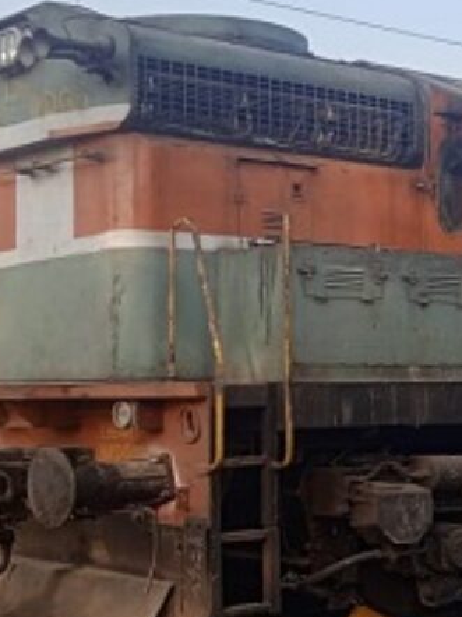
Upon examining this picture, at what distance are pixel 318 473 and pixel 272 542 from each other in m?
0.88

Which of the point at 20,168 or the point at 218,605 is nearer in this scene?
the point at 218,605

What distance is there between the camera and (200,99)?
28.5 feet

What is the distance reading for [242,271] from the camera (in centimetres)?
868

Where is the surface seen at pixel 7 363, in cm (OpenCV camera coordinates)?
(-162, 40, 978)

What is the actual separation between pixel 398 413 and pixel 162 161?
2235mm

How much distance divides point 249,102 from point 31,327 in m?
2.22

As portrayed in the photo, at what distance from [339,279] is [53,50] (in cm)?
236

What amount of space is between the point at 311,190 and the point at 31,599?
130 inches

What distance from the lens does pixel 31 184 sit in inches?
372

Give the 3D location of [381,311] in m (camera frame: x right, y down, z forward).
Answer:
(1.03, 0.02, 9.08)

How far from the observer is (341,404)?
8400 mm

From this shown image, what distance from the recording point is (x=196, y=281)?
864 centimetres

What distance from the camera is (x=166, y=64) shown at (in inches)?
339

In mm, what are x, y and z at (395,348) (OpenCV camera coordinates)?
(1138, 274, 9131)

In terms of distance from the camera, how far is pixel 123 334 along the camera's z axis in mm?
8622

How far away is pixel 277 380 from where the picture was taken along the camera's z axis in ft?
27.7

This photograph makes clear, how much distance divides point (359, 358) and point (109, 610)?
7.73 feet

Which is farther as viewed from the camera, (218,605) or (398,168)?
(398,168)

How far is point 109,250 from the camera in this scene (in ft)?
28.5
